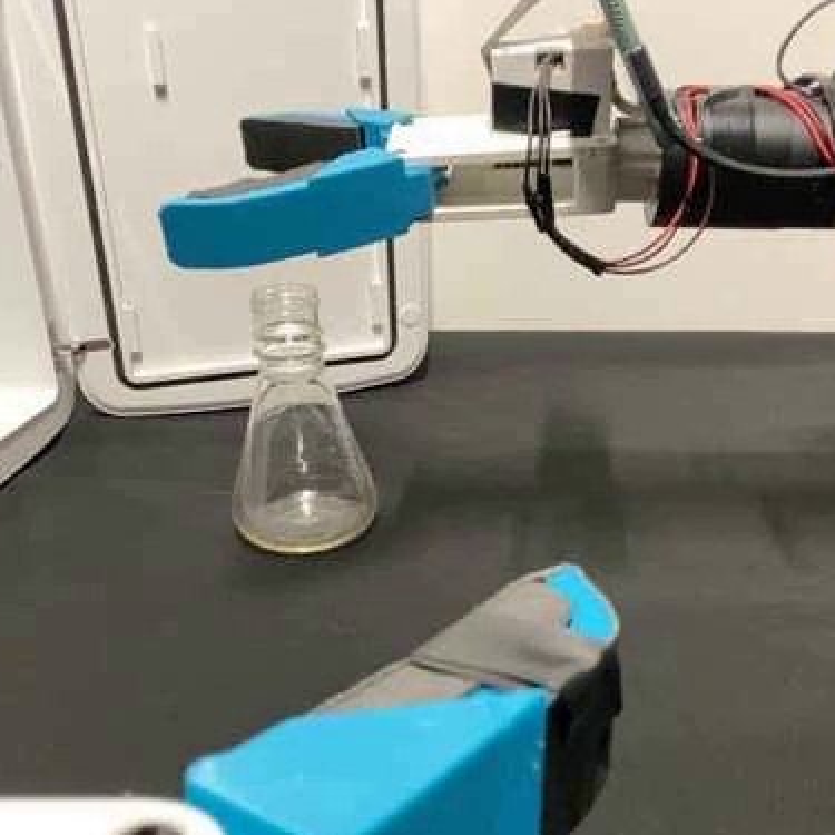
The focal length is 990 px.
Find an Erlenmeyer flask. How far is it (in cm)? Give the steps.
Pixel: (306, 499)
Edge pixels: (303, 286), (303, 553)
Span in the image = 553 − 286 = 267 px
Actual span ≈ 14.0 cm
Distance from the camera = focal length × actual span ÷ span in the image = 990 × 14.0 ÷ 267 = 51.9 cm
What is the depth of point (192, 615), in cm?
47.9
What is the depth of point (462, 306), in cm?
90.7
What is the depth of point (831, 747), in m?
0.380
